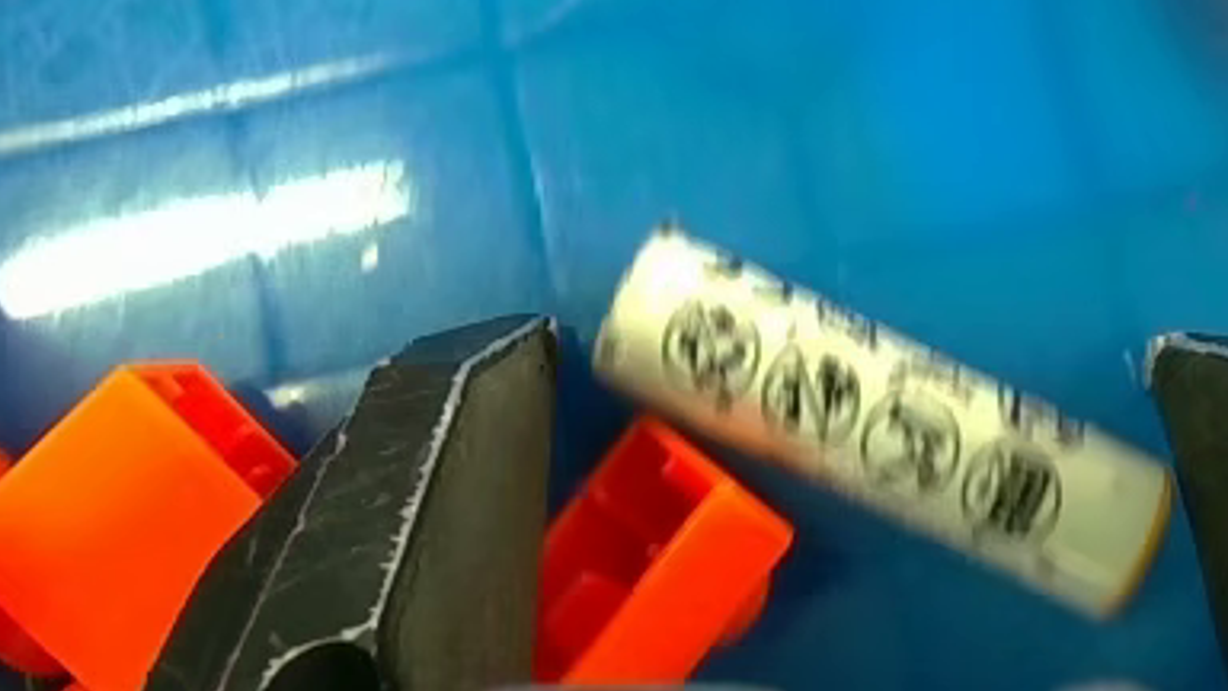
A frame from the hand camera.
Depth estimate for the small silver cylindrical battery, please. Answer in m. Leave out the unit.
0.101
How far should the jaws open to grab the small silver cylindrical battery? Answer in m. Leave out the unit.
0.013
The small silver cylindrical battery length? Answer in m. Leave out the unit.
0.047
